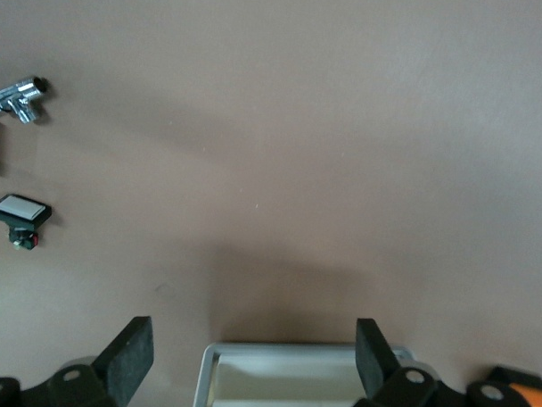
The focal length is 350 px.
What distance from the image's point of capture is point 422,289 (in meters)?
0.434

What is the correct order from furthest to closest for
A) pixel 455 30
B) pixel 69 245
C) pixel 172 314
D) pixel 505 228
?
1. pixel 172 314
2. pixel 69 245
3. pixel 505 228
4. pixel 455 30

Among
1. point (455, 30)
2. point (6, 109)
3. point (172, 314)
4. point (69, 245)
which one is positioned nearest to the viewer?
point (455, 30)

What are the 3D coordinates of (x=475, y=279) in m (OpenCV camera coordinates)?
(0.256, 0.095, 0.424)

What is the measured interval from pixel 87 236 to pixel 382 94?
14.73 inches

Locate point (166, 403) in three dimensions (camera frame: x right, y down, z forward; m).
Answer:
(-0.168, 0.322, 0.551)

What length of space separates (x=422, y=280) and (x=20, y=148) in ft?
1.606

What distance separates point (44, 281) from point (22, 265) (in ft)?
0.107

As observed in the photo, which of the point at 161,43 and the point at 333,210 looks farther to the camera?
the point at 333,210

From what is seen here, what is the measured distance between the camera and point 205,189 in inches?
15.26

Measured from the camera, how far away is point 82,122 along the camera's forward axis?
0.361 m

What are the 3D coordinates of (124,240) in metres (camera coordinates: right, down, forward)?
(-0.179, 0.045, 0.421)

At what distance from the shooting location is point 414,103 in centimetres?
33.8

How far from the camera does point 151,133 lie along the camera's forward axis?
1.191 ft

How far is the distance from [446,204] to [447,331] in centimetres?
19.5

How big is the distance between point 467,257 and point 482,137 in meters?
0.147

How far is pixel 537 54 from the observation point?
31.5 cm

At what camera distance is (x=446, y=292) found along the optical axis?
43.4cm

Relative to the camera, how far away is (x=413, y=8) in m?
0.304

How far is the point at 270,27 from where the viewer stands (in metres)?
0.316

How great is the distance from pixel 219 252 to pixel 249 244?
0.038 meters

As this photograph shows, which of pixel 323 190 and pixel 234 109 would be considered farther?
pixel 323 190

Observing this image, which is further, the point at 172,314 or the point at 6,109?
the point at 172,314
